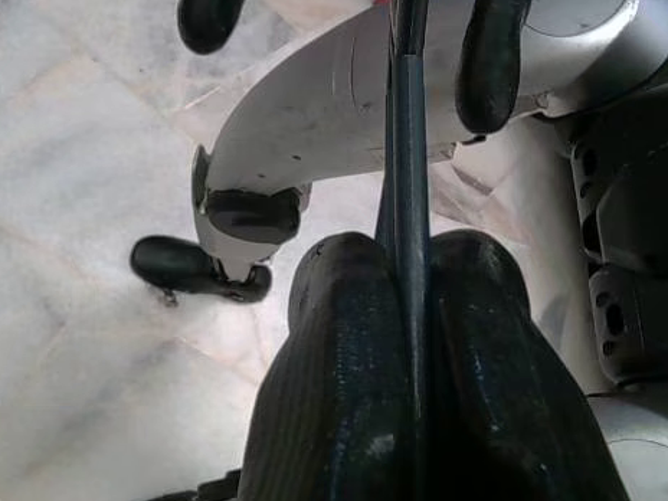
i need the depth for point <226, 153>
430 millimeters

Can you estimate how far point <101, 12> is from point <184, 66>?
142 millimeters

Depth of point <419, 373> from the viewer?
67 millimeters

